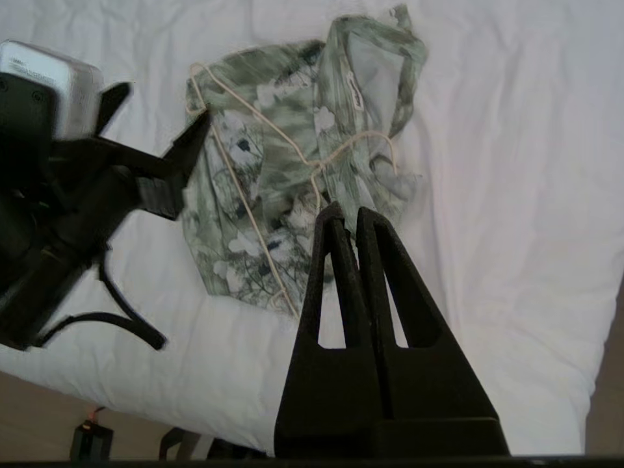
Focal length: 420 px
the spot at pixel (378, 184) depth (from camera): 55.1 centimetres
the spot at pixel (233, 95) depth (from camera): 57.9 centimetres
the spot at pixel (517, 175) depth (from camera): 54.0 centimetres
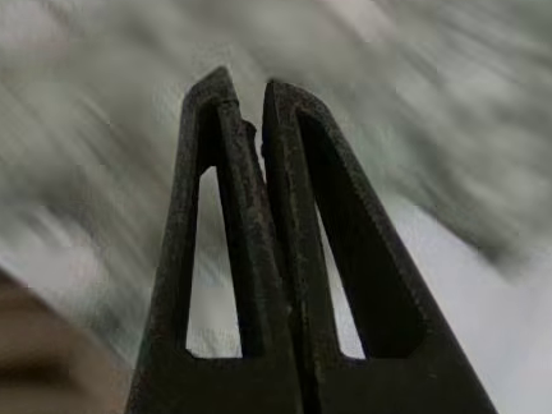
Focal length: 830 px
the spot at pixel (70, 392) depth (from camera): 206.1 centimetres
the spot at pixel (514, 362) depth (from camera): 70.9 centimetres
the spot at pixel (504, 314) depth (from camera): 71.7 centimetres
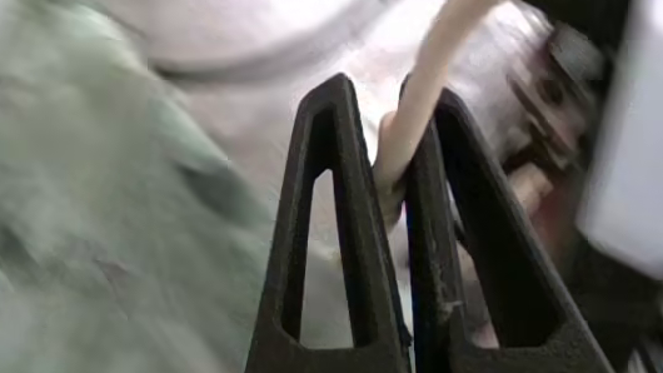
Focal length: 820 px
the spot at pixel (243, 112) depth (from camera): 129.7 centimetres
the spot at pixel (220, 38) depth (from camera): 125.9 centimetres
the spot at pixel (182, 8) depth (from camera): 126.4 centimetres
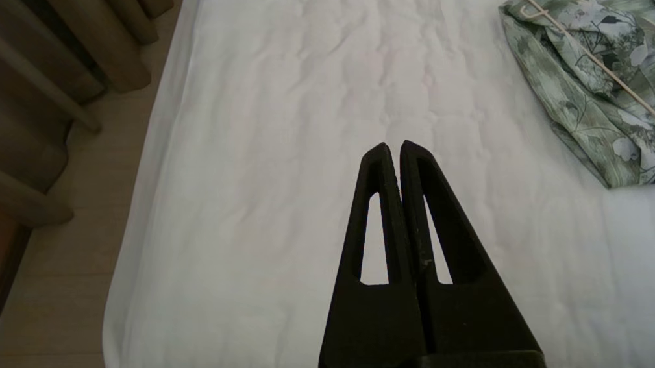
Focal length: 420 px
the spot at pixel (147, 291) depth (from camera): 54.0 centimetres
the spot at pixel (298, 154) depth (from camera): 59.3 centimetres
the spot at pixel (95, 311) depth (from camera): 121.1 centimetres
